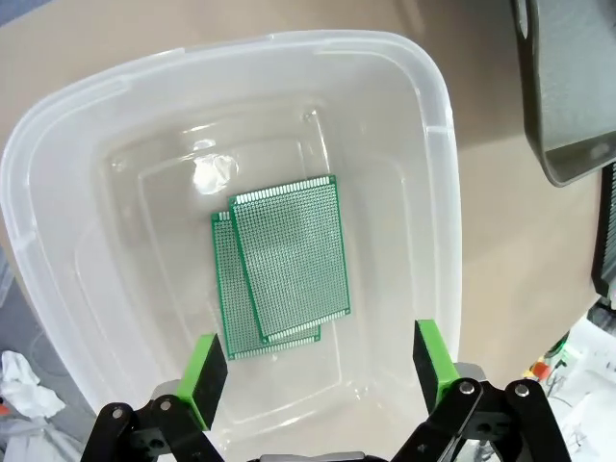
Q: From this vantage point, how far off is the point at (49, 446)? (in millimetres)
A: Roughly 1084mm from the viewpoint.
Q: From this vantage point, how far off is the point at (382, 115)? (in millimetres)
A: Roughly 199mm from the viewpoint.
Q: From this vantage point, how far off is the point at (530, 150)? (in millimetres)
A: Roughly 339mm from the viewpoint.
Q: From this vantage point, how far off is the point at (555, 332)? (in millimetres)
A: Roughly 500mm from the viewpoint.
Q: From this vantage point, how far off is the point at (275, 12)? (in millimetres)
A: Roughly 207mm from the viewpoint.
